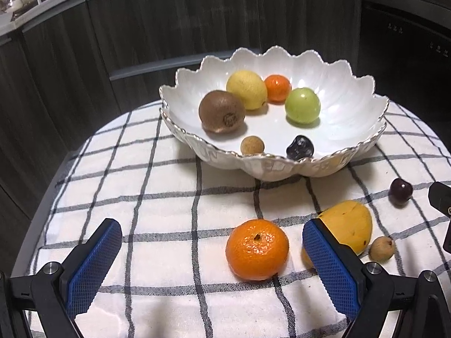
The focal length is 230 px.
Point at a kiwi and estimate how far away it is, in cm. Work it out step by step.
Location: (222, 111)
Opposite edges: (198, 112), (245, 112)
Size in the image = 245 - 198 = 47 px
True size ≈ 5.7 cm
Distance = focal length * true size / size in the image = 230 * 5.7 / 47 = 27.9 cm
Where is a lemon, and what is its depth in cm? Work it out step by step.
Location: (246, 89)
Opposite edges: (232, 73), (264, 104)
Size in the image = sqrt((264 - 232)^2 + (104 - 73)^2) = 45 px
True size ≈ 6.2 cm
Distance = focal length * true size / size in the image = 230 * 6.2 / 45 = 31.7 cm
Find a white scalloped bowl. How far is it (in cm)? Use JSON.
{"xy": [345, 111], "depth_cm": 28.1}
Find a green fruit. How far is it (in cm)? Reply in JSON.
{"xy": [302, 106], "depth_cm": 26.9}
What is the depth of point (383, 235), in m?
0.163
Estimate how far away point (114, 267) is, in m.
0.177
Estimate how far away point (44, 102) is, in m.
0.840
